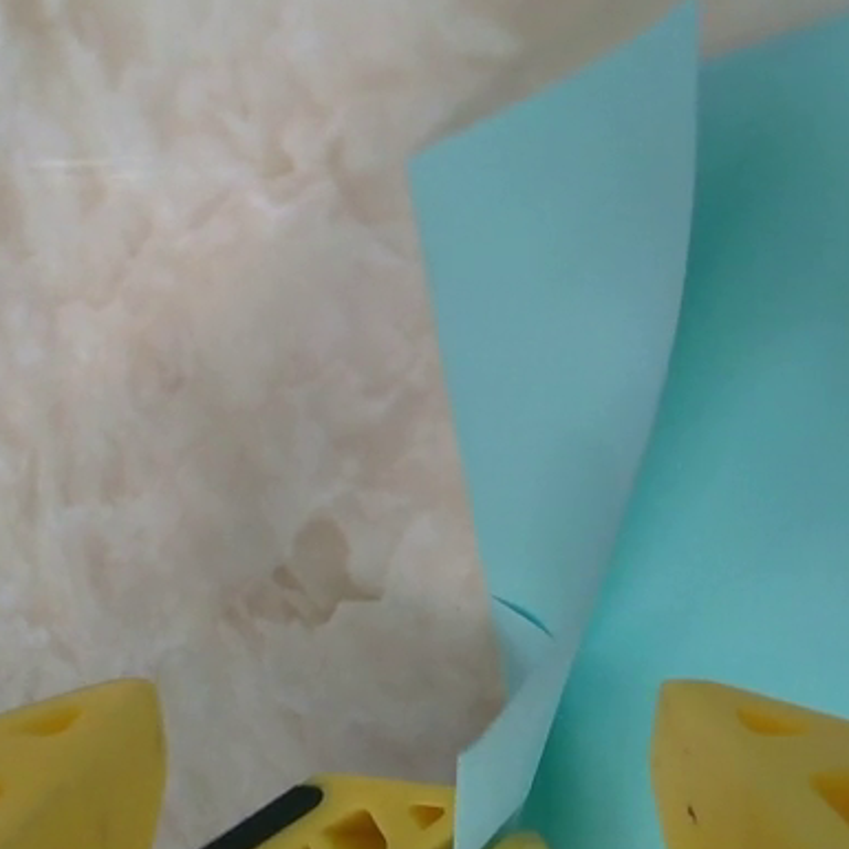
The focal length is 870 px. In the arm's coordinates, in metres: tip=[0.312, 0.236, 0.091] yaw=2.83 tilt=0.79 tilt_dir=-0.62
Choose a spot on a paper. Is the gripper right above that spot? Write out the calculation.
Paper: pixel (779, 559)
Spot straight below the gripper: (735, 514)
Gap right in the picture: about 0.008 m
Gap up in the picture: about -0.007 m
Picture right, in the arm's axes = (cos(yaw), sin(yaw)) = (cos(2.83), sin(2.83)) = (-0.952, 0.307)
Picture up, in the arm's axes = (-sin(yaw), cos(yaw)) = (-0.307, -0.952)
Move = gap right * picture right + gap up * picture up = 0.008 * (-0.952, 0.307) + (-0.007) * (-0.307, -0.952) = (-0.005, 0.009) m
Goal = tip + move = (0.312, 0.236) + (-0.005, 0.009) = (0.307, 0.245) m
Distance to move = sqrt((-0.005)^2 + 0.009^2) = 0.010 m
Lined up (within 0.02 m)? 0.010 < 0.02, so yes
